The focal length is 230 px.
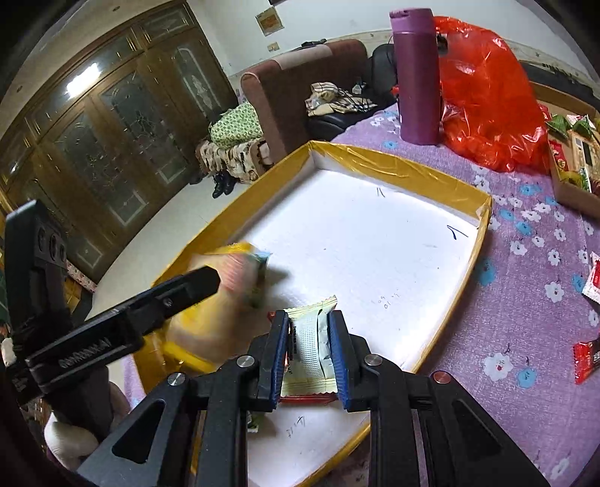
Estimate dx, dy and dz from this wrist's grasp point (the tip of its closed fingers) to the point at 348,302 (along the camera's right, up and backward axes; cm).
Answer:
(3.3, 0.0, -5.2)

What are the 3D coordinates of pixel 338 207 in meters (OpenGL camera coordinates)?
(0.035, 0.054, -0.246)

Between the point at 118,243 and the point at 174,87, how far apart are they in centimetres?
209.9

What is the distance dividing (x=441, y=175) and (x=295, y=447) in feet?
0.850

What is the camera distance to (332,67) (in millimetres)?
1085

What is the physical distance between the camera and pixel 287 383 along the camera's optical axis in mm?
109

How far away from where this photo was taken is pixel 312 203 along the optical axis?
0.858 feet

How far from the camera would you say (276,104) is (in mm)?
1031

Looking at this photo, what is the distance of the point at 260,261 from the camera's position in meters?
0.195

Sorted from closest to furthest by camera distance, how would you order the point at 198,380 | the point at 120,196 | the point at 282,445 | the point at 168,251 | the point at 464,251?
the point at 198,380 → the point at 282,445 → the point at 464,251 → the point at 168,251 → the point at 120,196

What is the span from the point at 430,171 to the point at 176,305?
0.766 ft

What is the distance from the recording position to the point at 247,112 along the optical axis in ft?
5.001

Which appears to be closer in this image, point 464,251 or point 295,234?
point 464,251

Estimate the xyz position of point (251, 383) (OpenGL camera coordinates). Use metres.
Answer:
(-0.020, -0.046, -0.073)

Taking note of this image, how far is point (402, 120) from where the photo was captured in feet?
0.916

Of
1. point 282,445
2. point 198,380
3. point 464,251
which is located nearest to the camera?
point 198,380

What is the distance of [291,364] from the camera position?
4.35 inches

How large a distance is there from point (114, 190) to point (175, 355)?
2950mm

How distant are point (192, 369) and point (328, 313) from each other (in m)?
0.136

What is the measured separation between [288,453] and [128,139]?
10.057 ft

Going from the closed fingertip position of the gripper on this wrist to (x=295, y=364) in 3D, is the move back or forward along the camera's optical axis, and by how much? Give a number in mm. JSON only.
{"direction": "back", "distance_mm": 19}

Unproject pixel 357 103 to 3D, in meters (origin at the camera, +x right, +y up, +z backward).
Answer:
(0.297, 0.887, -1.091)

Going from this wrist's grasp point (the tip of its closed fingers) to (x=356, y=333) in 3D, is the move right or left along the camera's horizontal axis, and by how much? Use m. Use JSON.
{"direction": "right", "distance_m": 0.037}

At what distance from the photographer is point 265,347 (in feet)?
0.307

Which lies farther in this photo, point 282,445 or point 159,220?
point 159,220

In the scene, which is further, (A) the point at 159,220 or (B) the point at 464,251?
(A) the point at 159,220

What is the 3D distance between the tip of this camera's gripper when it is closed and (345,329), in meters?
0.032
